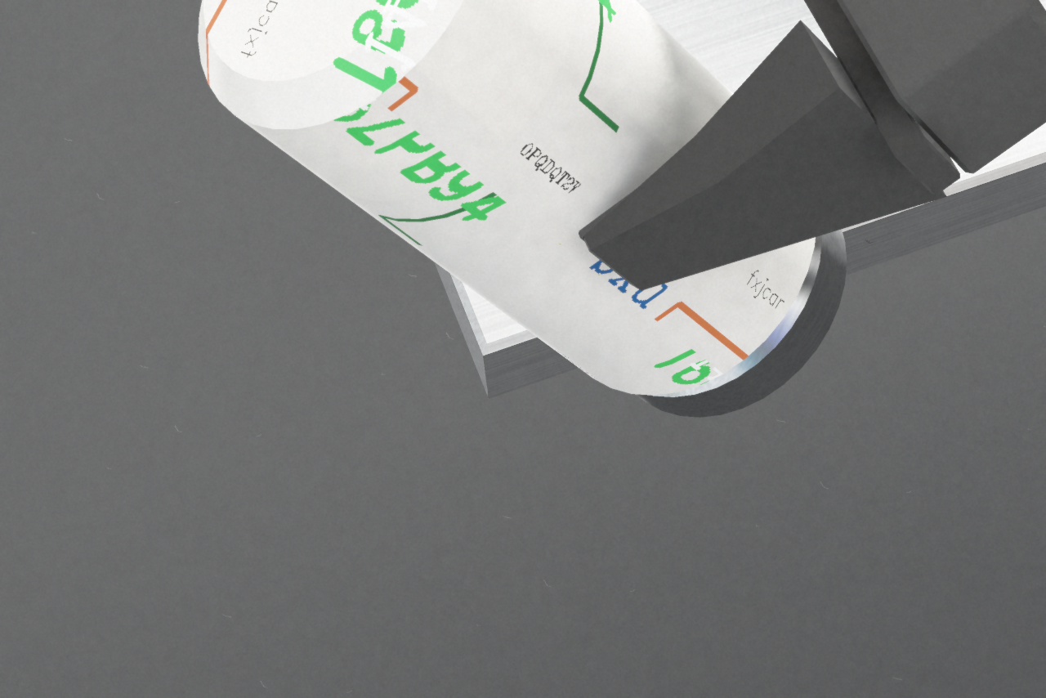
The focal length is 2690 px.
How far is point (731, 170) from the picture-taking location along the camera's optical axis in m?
0.465

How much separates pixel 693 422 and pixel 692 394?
0.910 m

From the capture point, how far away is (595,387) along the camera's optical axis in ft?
4.799

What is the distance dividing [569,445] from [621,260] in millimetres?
964

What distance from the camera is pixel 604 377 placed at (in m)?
0.538

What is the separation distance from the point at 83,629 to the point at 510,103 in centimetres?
99.9

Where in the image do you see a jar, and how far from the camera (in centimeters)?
(525, 171), 47.0 centimeters

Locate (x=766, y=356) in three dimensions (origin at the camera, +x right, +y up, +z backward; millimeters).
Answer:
(49, -2, -537)

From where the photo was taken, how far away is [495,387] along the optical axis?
72.3 cm

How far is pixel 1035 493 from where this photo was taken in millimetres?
1423

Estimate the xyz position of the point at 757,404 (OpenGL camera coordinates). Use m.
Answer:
(0.127, -0.030, -1.454)

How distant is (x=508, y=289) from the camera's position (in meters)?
0.502

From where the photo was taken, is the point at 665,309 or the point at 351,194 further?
the point at 665,309

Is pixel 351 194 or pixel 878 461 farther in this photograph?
pixel 878 461

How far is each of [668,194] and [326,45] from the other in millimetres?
68

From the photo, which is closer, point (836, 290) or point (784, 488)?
point (836, 290)

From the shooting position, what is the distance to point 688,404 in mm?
548

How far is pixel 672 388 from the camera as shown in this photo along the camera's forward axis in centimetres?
53.5
